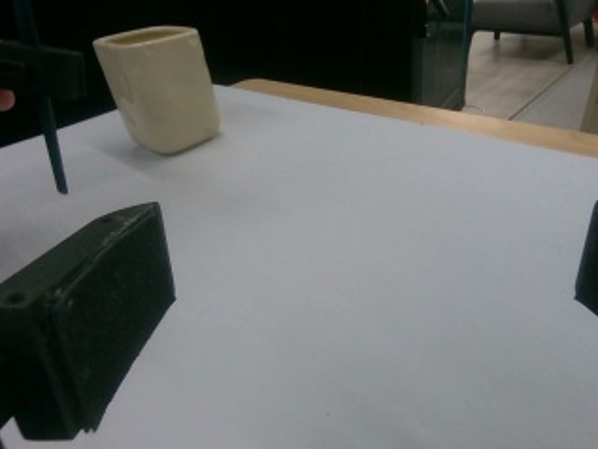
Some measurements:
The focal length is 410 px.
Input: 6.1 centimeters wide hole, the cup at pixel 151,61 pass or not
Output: no
